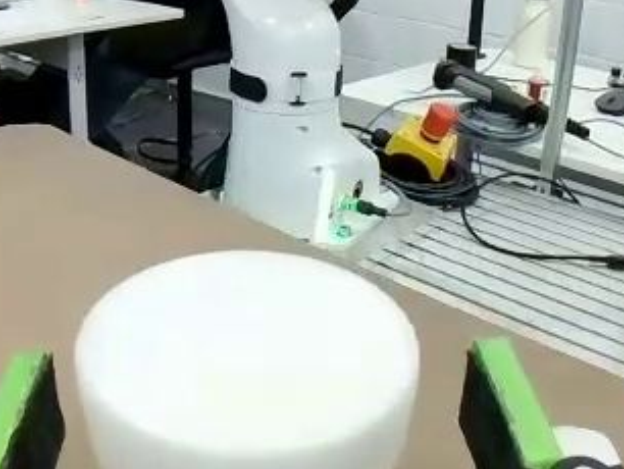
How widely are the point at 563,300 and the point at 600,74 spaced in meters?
0.854

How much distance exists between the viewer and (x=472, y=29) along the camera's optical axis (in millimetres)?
1469

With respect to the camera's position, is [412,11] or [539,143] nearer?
[539,143]

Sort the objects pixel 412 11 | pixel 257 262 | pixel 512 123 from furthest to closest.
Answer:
pixel 412 11
pixel 512 123
pixel 257 262

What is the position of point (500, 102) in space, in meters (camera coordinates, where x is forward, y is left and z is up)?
(1.036, -0.275, 0.186)

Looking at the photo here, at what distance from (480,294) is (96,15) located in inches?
57.16

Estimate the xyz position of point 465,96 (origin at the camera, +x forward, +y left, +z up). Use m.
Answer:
(1.085, -0.234, 0.204)

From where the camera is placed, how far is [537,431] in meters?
0.113

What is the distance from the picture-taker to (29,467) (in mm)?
117

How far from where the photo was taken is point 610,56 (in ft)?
7.942

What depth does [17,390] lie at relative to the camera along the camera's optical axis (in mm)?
122

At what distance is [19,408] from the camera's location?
0.384ft

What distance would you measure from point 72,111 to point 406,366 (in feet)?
6.088

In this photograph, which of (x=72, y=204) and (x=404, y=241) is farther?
(x=404, y=241)

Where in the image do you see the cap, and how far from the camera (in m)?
[247,421], 0.093 m

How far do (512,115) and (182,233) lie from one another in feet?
2.178

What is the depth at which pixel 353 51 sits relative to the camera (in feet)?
10.347

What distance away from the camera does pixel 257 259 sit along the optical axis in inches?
5.10
